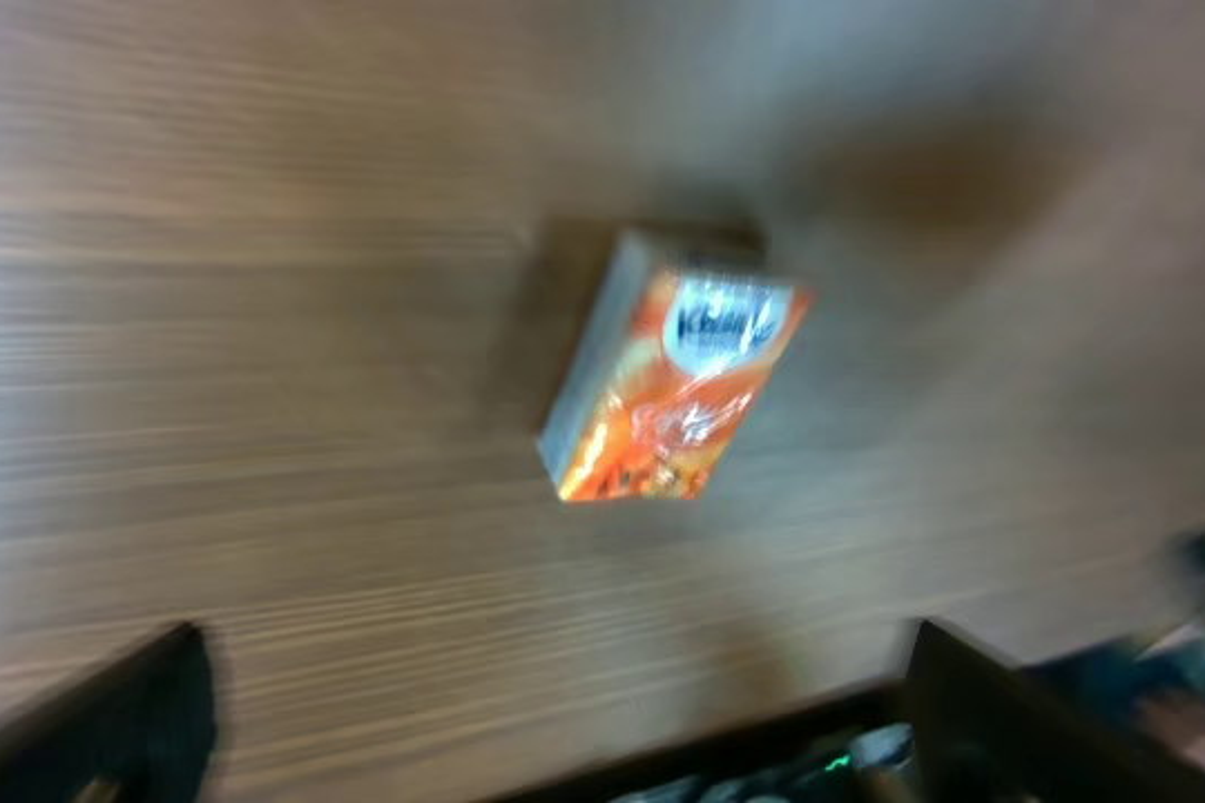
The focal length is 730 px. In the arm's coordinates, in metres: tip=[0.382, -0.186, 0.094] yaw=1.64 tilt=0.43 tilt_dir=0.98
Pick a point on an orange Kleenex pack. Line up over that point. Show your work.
Orange Kleenex pack: at (695, 322)
Spot straight below the gripper: (407, 272)
Error right in the picture ≈ 0.063 m
Error up in the picture ≈ -0.012 m
Picture right, in the arm's axes = (cos(yaw), sin(yaw)) = (cos(1.64), sin(1.64)) = (-0.069, 0.998)
Picture up, in the arm's axes = (-sin(yaw), cos(yaw)) = (-0.998, -0.069)
Move = error right × picture right + error up × picture up = 0.063 × (-0.069, 0.998) + (-0.012) × (-0.998, -0.069) = (0.008, 0.064) m
Target = tip + move = (0.382, -0.186) + (0.008, 0.064) = (0.390, -0.122) m
Distance to move = √(0.008² + 0.064²) = 0.064 m
Already lined up (within 0.02 m)? 0.064 ≥ 0.02, so no
